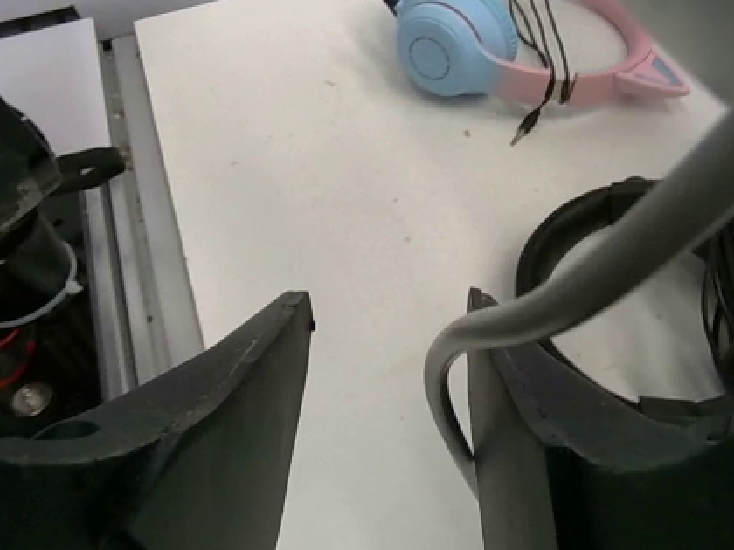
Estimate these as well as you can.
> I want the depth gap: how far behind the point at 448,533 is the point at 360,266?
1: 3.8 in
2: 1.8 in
1
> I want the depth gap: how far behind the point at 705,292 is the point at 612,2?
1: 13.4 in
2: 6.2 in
2
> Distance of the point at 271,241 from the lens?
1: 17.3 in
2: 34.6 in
1
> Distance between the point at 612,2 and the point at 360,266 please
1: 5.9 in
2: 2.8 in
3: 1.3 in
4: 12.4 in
4
